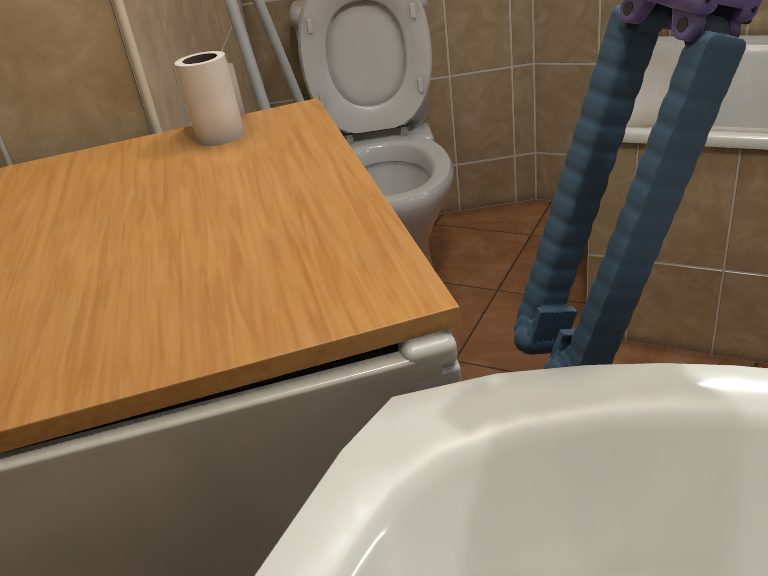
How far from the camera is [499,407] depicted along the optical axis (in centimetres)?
45.9

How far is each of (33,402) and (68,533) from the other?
0.332 feet

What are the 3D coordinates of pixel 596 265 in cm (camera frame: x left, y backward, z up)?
(-51.4, -177.0, 5.4)

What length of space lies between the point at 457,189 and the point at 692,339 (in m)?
1.021

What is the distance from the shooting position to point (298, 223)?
2.231 feet

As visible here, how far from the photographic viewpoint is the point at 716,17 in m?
0.460

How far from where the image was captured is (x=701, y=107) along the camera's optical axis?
18.48 inches

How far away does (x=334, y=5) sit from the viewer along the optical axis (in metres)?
1.954

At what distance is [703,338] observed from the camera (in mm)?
1748

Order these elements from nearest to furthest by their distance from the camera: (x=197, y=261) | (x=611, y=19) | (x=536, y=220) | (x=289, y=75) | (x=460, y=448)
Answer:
(x=460, y=448) → (x=611, y=19) → (x=197, y=261) → (x=289, y=75) → (x=536, y=220)

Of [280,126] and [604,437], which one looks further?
[280,126]

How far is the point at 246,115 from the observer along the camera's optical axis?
976 millimetres

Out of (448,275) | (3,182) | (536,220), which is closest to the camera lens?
(3,182)

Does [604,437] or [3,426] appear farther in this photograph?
[3,426]

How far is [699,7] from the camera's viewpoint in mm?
442

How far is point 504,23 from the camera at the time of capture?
225.0cm

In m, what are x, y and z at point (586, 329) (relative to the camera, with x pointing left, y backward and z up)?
(-0.152, -0.550, -0.031)

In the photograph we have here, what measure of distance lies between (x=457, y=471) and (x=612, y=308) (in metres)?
0.188

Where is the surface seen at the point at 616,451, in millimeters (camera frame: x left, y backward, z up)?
(-140, -442, -99)

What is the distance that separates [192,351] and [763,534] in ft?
1.265

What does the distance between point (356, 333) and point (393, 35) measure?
167.1 cm

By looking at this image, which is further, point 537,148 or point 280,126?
point 537,148

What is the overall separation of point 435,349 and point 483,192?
2.073 meters
